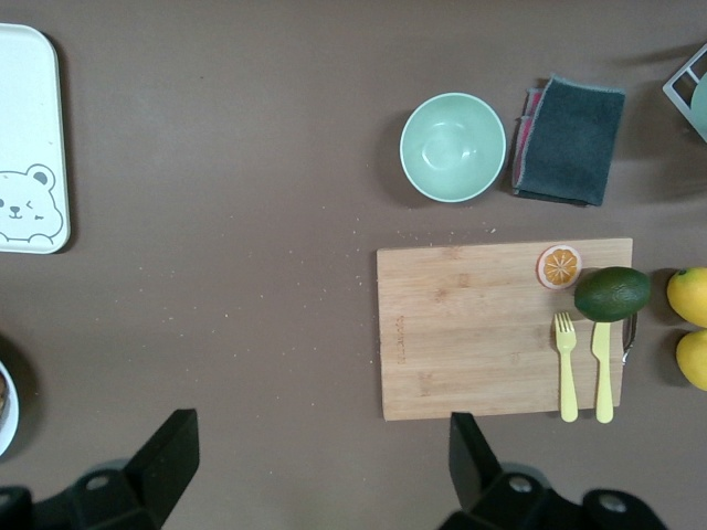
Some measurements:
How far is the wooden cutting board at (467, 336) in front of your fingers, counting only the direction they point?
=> Around 15.5 inches.
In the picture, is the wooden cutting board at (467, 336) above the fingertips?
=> Yes.
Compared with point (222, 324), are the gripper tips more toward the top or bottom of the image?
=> Bottom.
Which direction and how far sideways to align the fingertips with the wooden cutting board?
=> Right by 6.4 inches.
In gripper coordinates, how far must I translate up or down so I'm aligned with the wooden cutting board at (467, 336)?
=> Down by 3.1 inches.
